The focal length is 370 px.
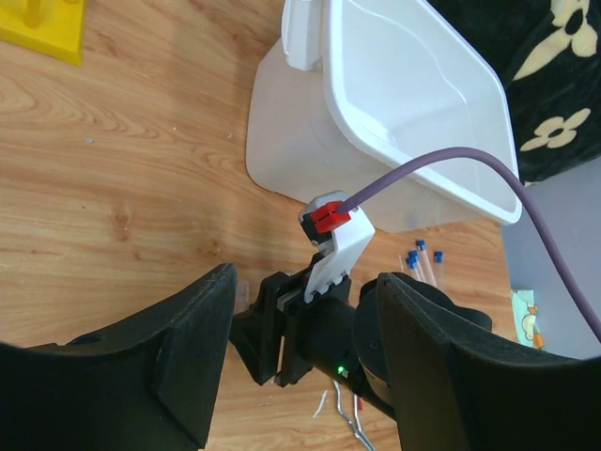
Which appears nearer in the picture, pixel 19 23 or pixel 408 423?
pixel 408 423

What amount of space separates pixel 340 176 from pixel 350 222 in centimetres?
12.6

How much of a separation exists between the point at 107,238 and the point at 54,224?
41mm

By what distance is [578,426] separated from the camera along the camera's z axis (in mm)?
43

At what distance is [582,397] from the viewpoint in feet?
0.137

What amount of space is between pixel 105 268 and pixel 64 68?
0.185m

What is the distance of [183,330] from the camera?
8.7cm

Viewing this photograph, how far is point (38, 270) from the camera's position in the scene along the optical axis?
0.929ft

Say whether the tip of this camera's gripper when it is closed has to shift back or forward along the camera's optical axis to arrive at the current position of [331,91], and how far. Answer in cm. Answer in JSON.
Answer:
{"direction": "forward", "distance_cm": 12.9}

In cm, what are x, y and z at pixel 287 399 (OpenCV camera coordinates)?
(-2.0, 18.5, 39.5)

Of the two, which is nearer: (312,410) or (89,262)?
(89,262)

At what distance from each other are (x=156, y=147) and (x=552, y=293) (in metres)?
0.855

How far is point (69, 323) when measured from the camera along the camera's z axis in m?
0.288

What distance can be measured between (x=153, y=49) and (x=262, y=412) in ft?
1.303

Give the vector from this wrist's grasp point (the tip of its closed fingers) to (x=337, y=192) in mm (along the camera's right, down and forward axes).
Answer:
(25, -47, 135)

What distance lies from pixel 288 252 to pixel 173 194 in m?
0.148

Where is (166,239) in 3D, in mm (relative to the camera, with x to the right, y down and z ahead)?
(-134, 10, 352)

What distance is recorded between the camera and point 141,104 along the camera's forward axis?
1.198 feet

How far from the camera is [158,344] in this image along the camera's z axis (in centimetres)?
7.4

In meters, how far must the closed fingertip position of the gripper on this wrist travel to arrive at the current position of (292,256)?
0.294

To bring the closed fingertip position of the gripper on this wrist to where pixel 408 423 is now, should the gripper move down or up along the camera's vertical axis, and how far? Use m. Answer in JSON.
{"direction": "down", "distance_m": 0.034}

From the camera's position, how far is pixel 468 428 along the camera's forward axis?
0.214ft

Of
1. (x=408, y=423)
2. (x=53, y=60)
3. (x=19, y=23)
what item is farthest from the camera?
(x=53, y=60)

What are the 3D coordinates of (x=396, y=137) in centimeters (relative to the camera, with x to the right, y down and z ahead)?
(15.2, -15.3, 61.6)

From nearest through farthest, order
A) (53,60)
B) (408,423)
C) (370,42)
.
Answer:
1. (408,423)
2. (53,60)
3. (370,42)

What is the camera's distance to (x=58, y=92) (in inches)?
12.60

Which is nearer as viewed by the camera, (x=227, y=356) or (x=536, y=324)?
(x=227, y=356)
